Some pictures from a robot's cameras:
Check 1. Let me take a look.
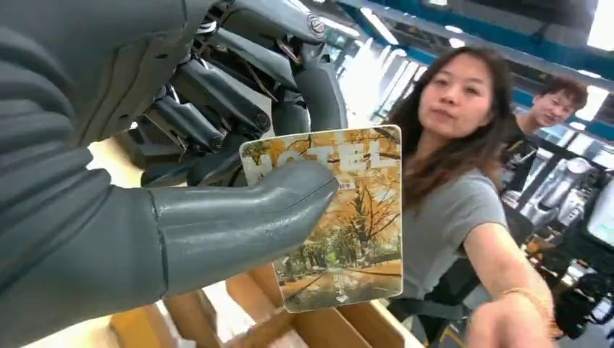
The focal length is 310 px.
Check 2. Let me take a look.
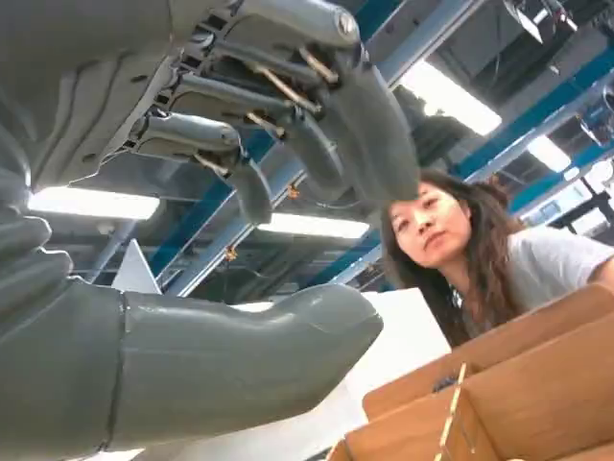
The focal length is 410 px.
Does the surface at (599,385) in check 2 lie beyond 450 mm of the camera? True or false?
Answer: false
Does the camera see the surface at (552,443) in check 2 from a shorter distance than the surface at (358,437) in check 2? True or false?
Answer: true
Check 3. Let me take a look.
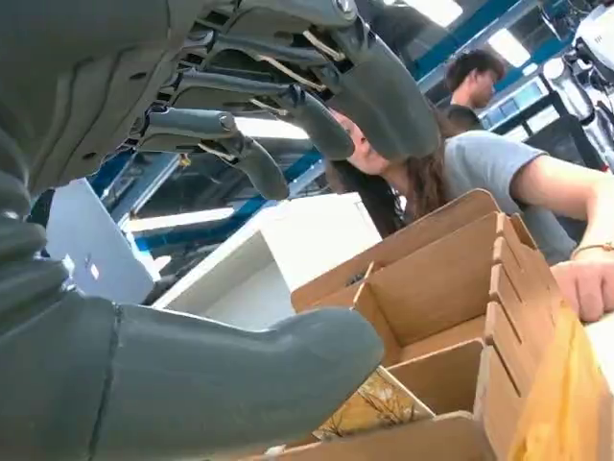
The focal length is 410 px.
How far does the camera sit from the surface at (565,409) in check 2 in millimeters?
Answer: around 199 mm
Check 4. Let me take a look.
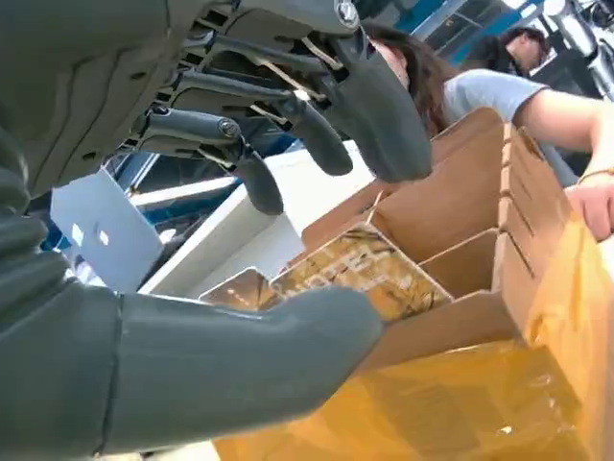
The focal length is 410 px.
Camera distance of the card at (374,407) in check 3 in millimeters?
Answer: around 131 mm
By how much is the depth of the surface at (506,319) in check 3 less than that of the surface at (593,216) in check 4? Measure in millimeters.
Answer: 190 mm
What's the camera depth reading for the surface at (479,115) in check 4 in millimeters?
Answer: around 232 mm
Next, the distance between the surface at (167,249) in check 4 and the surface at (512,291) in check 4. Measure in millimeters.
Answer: around 547 mm
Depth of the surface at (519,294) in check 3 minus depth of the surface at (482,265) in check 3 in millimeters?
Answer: around -59 mm
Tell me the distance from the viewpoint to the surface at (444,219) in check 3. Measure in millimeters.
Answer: around 247 mm
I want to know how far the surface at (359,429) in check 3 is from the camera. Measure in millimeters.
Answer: around 142 mm
